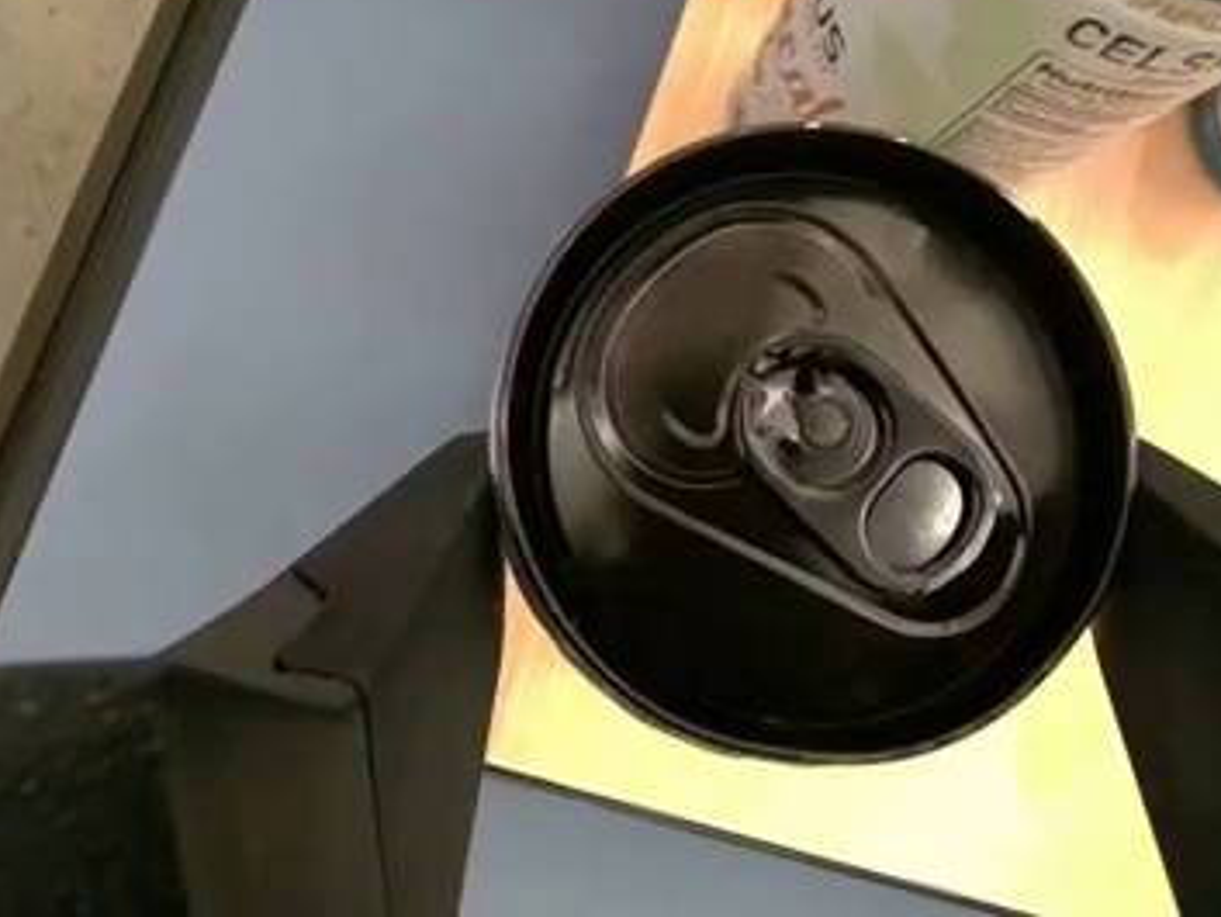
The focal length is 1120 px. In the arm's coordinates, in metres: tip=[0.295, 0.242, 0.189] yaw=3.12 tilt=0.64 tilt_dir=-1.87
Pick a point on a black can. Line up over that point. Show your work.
Black can: at (811, 420)
Going straight down, the gripper lands at: (810, 484)
Offset right in the picture: about -0.005 m
Offset up in the picture: about 0.004 m
Picture right, in the arm's axes = (cos(yaw), sin(yaw)) = (cos(3.12), sin(3.12)) = (-1.000, 0.022)
Picture up, in the arm's axes = (-sin(yaw), cos(yaw)) = (-0.022, -1.000)
Move = offset right * picture right + offset up * picture up = -0.005 * (-1.000, 0.022) + 0.004 * (-0.022, -1.000) = (0.005, -0.004) m
Goal = tip + move = (0.295, 0.242) + (0.005, -0.004) = (0.300, 0.238) m
Distance to move = sqrt(0.005^2 + (-0.004)^2) = 0.006 m
Lined up already (within 0.02 m)? 0.006 < 0.02, so yes
